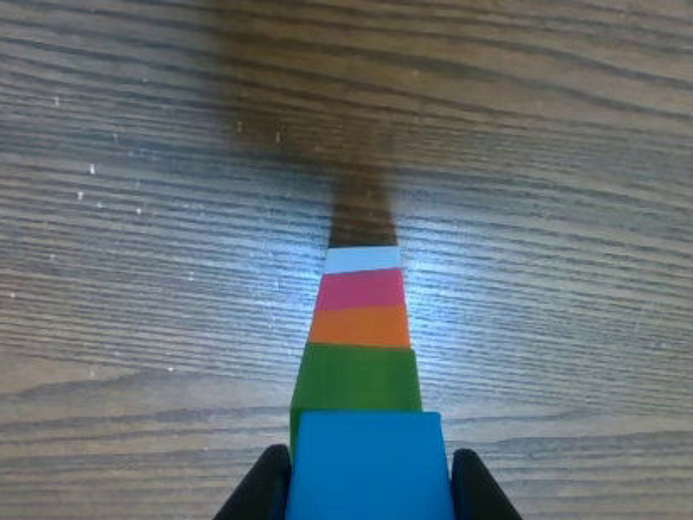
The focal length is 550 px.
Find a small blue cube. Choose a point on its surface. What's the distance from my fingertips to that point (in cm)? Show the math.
Where the fingertips would meet: pixel (368, 479), depth ≈ 9.9 cm
Small blue cube: pixel (371, 517), depth ≈ 7.8 cm
Forward = object depth - fingertip depth = 7.8 - 9.9 = -2.1 cm
Right of the fingertips ≈ 0.0 cm
Down from the fingertips ≈ -0.1 cm
Total distance = √(forward² + right² + down²) = √((-2.1)² + 0.0² + (-0.1)²) = 2.1 cm
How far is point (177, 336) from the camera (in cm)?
21.6
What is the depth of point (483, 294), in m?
0.209
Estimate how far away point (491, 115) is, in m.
0.182
